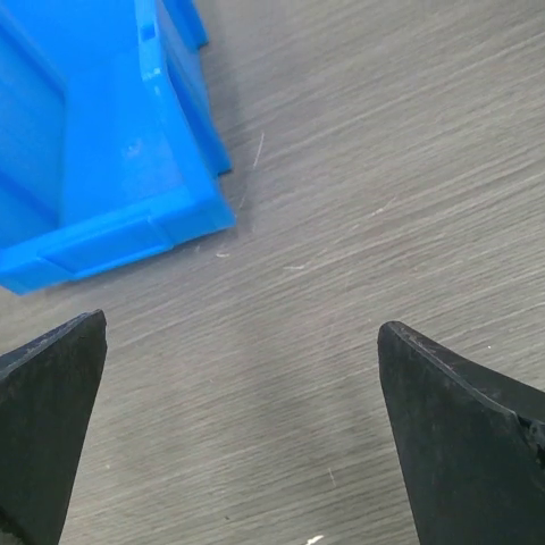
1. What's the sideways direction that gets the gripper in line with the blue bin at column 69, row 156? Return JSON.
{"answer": "left"}
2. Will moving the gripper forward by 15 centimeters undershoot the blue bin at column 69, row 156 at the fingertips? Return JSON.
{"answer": true}
